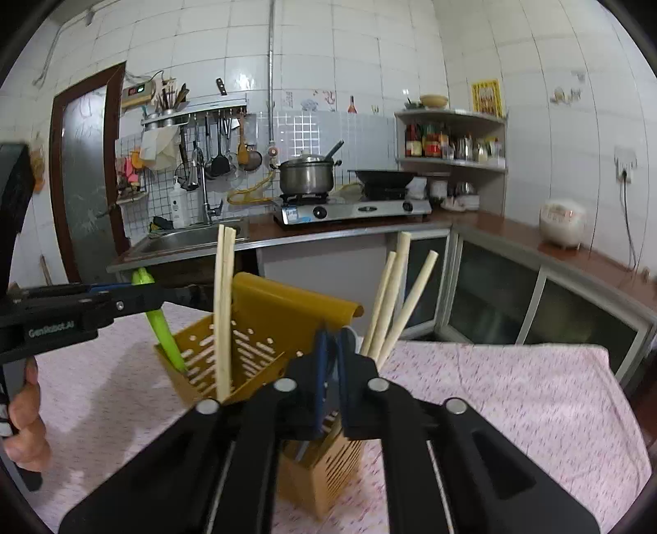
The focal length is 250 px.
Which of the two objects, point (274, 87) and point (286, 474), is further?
point (274, 87)

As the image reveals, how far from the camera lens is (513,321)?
0.869 m

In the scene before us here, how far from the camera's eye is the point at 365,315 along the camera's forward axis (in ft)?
4.070

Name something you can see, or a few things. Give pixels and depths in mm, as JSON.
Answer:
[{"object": "green frog-handled fork", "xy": [162, 328], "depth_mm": 153}, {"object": "flowered tablecloth", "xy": [513, 403], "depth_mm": 215}, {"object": "yellow slotted utensil holder", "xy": [263, 328], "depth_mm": 190}]

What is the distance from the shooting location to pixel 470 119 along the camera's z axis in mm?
1203

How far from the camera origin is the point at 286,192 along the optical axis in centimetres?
106.8

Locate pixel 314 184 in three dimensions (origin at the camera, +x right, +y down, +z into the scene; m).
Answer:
(-0.065, -0.361, 1.033)

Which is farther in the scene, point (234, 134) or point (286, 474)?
point (234, 134)

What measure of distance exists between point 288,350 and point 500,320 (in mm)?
1130

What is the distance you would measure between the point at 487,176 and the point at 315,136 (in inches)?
45.51

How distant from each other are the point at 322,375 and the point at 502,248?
1062 millimetres

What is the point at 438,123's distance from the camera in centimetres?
136.0

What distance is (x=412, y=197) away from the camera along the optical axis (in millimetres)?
1200

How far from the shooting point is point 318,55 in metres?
1.127

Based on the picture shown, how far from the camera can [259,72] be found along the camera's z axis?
1070 millimetres

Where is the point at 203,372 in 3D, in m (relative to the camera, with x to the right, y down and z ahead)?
(-0.114, 0.093, 0.195)

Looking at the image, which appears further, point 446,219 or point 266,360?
point 446,219

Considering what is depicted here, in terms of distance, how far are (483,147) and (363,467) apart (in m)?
1.667
